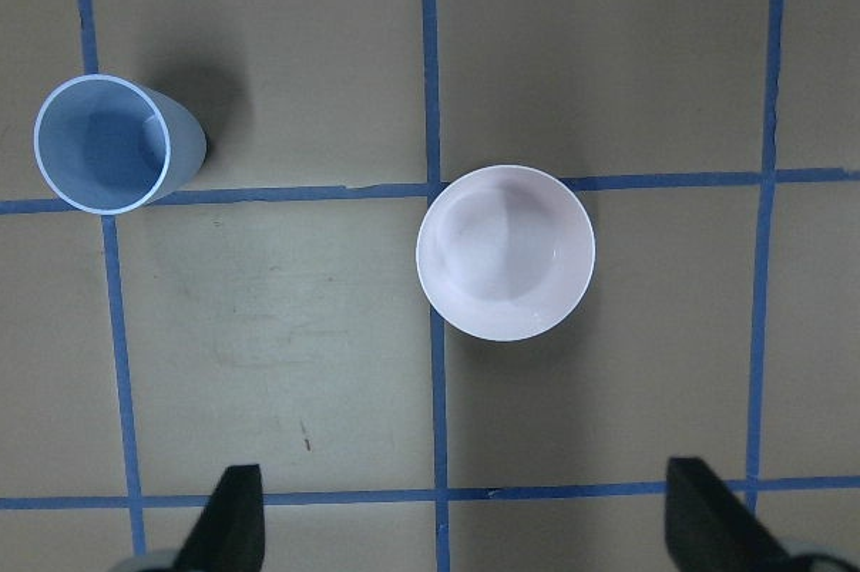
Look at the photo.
### Need the left-right offset of the cup at [117, 144] wrt the fingertips. Report lengths in mm. Tell me briefly.
Best guess: 214 mm left.

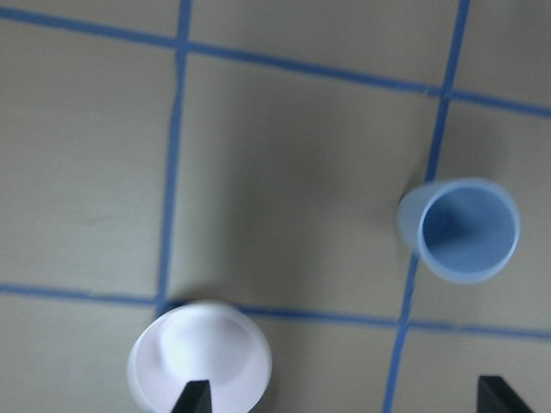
### Need the left-right offset of the cup at [460, 224] wrt the fingertips. Report lengths in mm. Tell me briefly.
Best guess: 130 mm right.

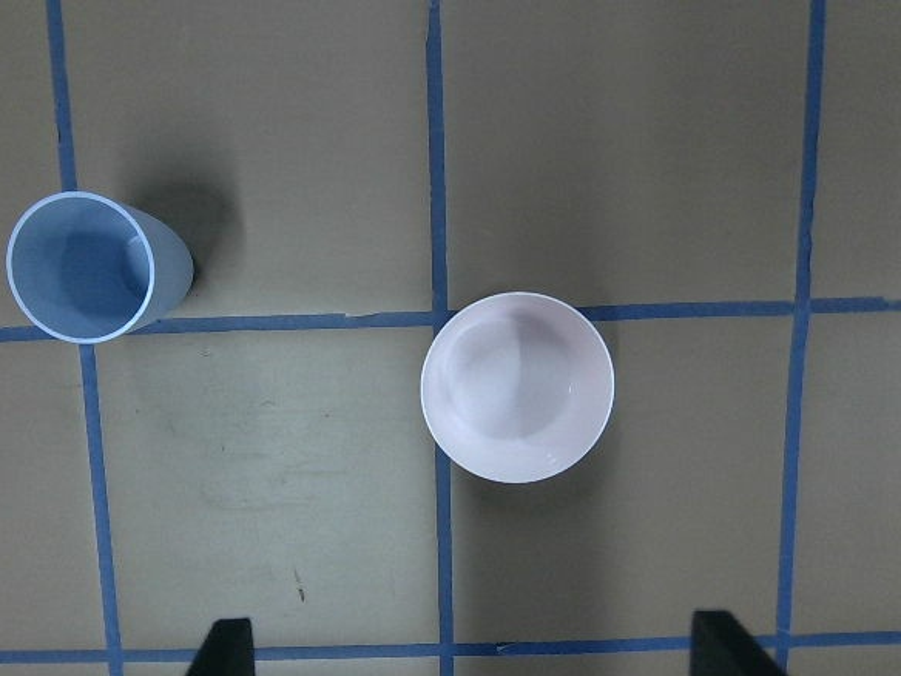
### Need the left-right offset of the cup at [96, 269] wrt the fingertips. Report lengths in mm. Tell me briefly.
Best guess: 214 mm left.

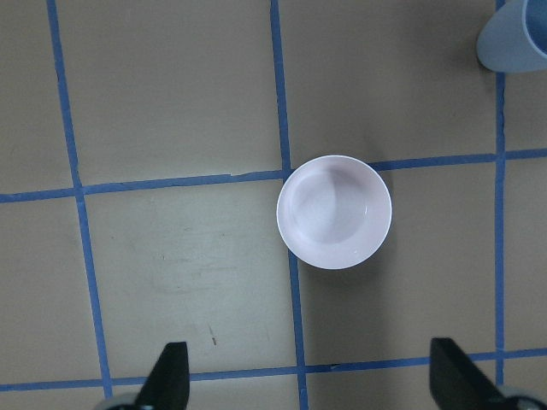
### Need the left-right offset of the cup at [511, 43] wrt the fingertips. Report lengths in mm. Tell me briefly.
Best guess: 199 mm right.

